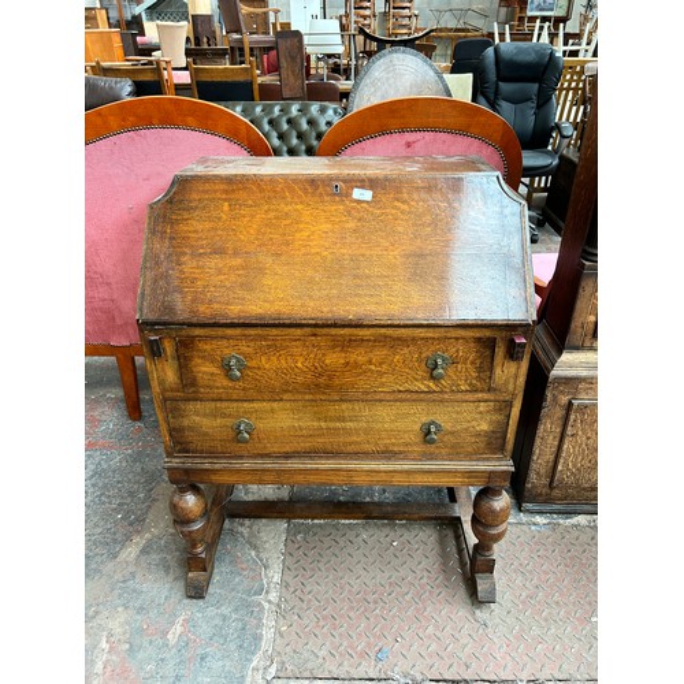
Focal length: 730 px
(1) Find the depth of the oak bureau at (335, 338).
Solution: 1.38m
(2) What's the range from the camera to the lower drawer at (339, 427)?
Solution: 1.48m
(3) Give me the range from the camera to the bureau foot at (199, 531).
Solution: 1.63m
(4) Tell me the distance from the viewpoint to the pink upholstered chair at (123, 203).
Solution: 1.93m
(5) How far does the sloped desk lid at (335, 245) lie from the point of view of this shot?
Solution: 1.39m
